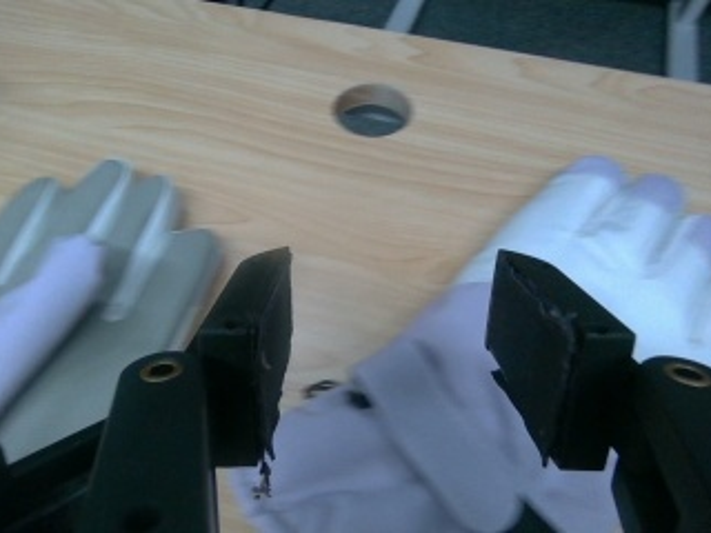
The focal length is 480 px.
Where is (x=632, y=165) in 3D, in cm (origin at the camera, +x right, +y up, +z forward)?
(16.0, 5.9, 28.3)

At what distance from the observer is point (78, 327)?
0.19 m

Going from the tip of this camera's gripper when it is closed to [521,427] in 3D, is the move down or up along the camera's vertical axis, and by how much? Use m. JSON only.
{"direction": "down", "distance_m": 0.049}

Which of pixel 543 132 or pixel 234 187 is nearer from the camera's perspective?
pixel 234 187

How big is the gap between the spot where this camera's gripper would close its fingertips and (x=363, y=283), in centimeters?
12.4

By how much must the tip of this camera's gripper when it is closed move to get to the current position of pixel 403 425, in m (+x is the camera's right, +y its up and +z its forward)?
(0.010, -0.047, 0.051)

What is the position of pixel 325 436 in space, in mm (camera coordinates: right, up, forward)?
(-10, -59, 166)

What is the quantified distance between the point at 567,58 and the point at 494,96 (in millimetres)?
1232

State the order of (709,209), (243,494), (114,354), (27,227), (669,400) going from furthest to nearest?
(709,209)
(27,227)
(114,354)
(243,494)
(669,400)

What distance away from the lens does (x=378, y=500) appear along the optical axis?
6.05 inches

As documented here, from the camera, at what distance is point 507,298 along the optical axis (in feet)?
0.31

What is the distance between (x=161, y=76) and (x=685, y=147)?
1.093ft

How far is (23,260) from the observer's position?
209 mm

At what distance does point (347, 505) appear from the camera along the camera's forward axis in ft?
0.50

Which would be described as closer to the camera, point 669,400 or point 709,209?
point 669,400

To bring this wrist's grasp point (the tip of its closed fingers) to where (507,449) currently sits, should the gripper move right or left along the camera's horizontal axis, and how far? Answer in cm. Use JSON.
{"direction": "right", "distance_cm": 4.6}

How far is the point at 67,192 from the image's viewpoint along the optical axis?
0.787 ft

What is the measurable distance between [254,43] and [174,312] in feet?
0.73

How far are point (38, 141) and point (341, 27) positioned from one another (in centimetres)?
21.5

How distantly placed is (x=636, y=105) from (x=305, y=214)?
0.23 m

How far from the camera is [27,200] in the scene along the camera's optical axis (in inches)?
9.20

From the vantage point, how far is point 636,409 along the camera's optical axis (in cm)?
6.9

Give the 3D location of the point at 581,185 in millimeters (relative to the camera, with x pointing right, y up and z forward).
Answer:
(107, 39, 232)

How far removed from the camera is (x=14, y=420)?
0.550ft

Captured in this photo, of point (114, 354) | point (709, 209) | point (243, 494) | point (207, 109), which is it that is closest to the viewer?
point (243, 494)

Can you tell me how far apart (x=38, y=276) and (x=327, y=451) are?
121 mm

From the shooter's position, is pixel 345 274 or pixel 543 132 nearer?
pixel 345 274
